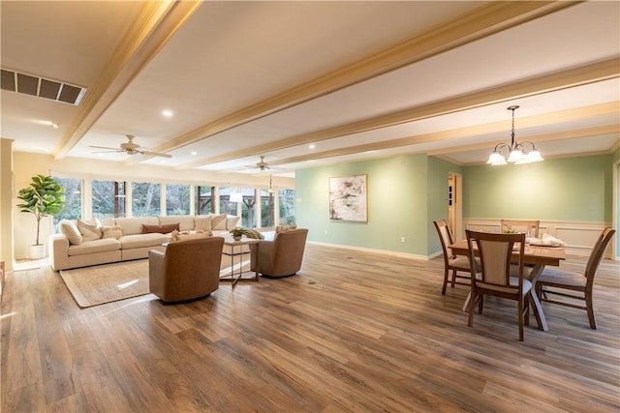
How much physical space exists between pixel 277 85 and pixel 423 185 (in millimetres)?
4269

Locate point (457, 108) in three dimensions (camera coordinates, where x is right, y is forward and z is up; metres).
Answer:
(1.70, 3.12, 1.13)

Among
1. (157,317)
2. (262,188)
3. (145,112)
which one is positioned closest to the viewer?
(157,317)

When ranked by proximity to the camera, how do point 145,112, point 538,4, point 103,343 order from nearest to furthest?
1. point 538,4
2. point 103,343
3. point 145,112

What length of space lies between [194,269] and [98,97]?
86.0 inches

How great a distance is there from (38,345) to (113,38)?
270 centimetres

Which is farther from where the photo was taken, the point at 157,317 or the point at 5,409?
the point at 157,317

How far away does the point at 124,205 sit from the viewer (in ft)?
25.4

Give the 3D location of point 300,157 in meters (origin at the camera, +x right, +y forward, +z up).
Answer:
(-0.23, 6.84, 1.25)

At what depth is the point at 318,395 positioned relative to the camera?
1.82 m

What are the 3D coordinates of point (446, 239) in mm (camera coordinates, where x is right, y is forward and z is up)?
(1976, 3939, -478)

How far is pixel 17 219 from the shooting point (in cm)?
614

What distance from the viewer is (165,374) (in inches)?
78.8

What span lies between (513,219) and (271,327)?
6.90 metres

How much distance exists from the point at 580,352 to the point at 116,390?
11.9 ft

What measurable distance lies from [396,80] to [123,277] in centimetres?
502

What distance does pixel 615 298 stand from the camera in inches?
139

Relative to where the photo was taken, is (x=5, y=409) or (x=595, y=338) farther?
(x=595, y=338)

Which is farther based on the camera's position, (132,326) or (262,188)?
(262,188)

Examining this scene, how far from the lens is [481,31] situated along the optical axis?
5.91 ft

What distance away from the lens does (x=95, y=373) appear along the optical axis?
2.01 meters

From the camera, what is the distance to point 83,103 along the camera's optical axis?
3.36 m

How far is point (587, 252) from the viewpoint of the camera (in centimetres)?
600
